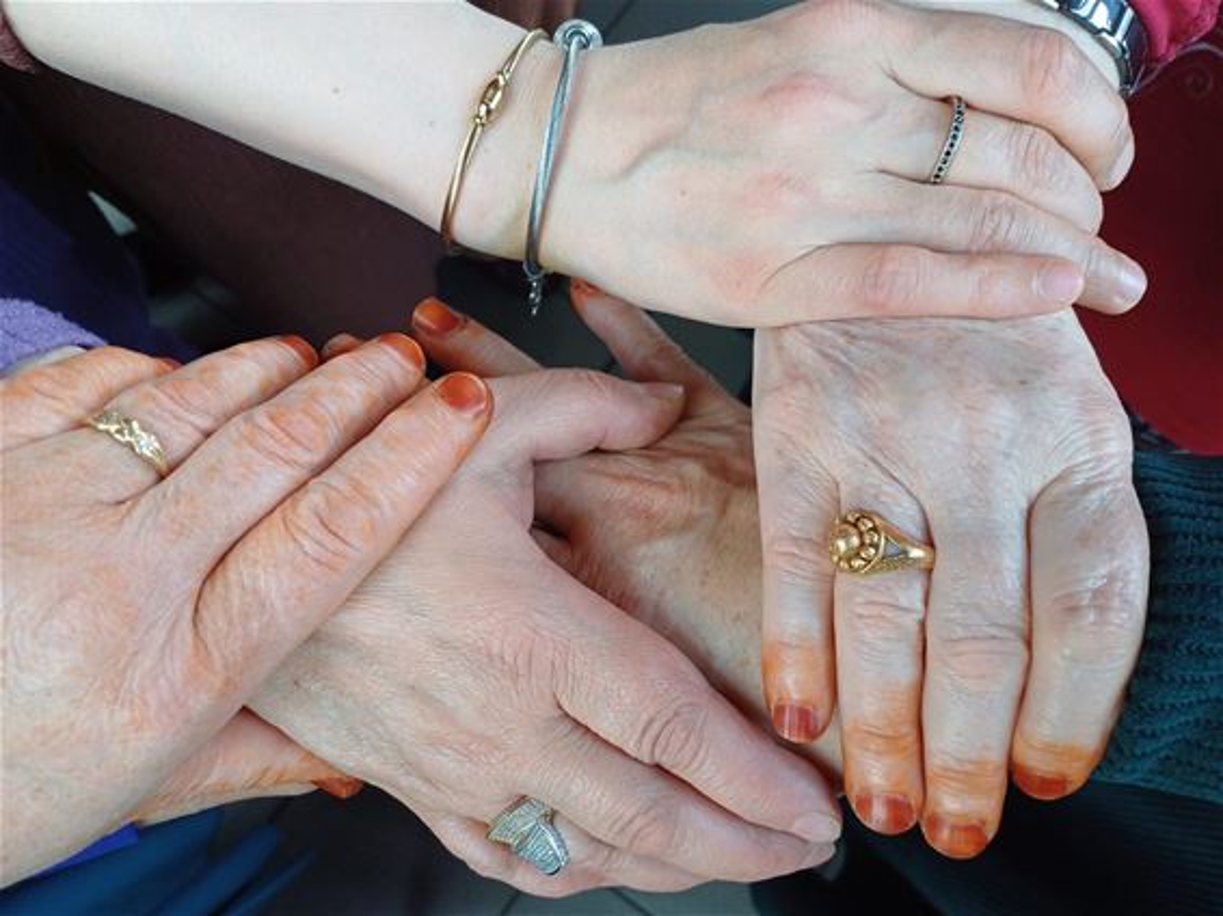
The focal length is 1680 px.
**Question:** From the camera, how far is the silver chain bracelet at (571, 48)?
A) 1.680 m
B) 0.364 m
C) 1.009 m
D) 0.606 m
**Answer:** B

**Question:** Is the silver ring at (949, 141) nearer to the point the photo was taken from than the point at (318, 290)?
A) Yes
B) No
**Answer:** A

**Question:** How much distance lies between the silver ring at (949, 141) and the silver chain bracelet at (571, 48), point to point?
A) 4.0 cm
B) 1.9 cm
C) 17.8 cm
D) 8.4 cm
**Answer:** D

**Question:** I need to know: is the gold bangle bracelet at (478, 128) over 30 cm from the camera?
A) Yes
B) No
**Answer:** A

